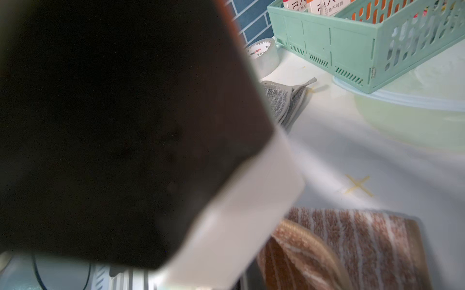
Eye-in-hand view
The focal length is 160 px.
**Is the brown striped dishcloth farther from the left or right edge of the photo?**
left

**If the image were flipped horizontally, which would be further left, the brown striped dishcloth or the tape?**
the brown striped dishcloth

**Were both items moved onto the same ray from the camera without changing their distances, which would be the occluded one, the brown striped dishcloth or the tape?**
the tape

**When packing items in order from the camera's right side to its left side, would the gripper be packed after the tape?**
yes

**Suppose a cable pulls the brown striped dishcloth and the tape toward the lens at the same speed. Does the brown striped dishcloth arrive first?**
yes

